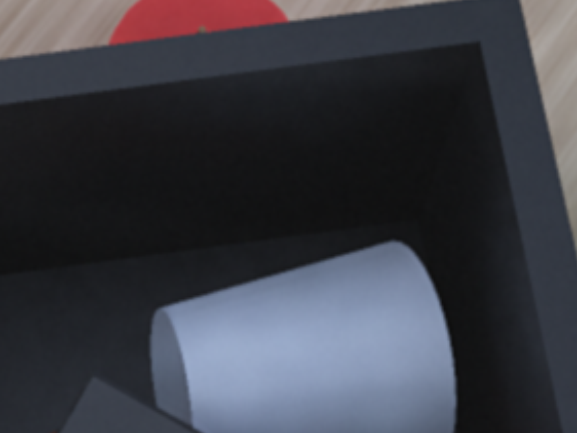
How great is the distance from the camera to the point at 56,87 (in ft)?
1.461

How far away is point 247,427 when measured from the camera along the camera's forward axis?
47.3 centimetres

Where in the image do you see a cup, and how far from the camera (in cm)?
(315, 368), 47.4 cm

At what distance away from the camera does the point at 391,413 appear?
0.480 metres

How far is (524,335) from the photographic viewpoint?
0.451 m

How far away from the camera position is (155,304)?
600 mm

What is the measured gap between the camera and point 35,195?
0.521 m

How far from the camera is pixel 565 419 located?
422 mm

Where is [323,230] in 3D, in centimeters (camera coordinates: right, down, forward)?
(1.3, 0.5, 60.8)

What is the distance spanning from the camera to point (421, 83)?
477 mm
